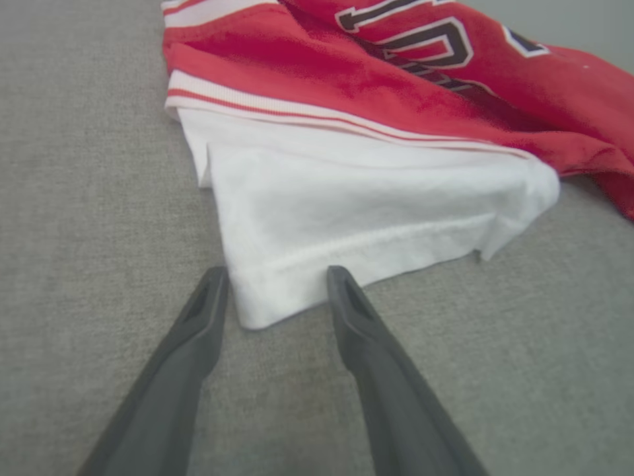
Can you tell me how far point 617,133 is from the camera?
0.543 ft

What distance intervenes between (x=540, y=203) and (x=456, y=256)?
0.034 meters

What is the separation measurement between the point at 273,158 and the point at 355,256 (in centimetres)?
4.2

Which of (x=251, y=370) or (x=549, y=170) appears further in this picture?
(x=549, y=170)

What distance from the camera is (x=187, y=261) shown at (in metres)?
0.097

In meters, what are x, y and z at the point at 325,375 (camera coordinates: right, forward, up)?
(0.002, 0.093, -0.038)

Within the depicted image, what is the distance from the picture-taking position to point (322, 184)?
0.321 feet

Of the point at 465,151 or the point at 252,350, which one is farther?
the point at 465,151

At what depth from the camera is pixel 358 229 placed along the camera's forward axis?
0.110 meters

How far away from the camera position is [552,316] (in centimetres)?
12.8

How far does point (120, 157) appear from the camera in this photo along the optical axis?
11.1 cm

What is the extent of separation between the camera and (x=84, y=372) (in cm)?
7.5

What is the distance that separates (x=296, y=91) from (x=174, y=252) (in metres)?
0.095

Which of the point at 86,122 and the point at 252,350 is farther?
the point at 86,122

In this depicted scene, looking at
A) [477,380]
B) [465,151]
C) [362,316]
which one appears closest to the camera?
[362,316]

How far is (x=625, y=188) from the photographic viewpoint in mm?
171

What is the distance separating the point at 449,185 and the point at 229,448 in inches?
3.93

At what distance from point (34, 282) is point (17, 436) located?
38mm

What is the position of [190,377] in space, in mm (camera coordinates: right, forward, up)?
(-26, 66, -29)

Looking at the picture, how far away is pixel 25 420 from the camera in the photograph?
6.7 cm

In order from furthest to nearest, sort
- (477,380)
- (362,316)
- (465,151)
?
(465,151), (477,380), (362,316)

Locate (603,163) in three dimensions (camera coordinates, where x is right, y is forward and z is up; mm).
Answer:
(135, 162, 35)

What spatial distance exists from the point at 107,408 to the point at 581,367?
5.94 inches
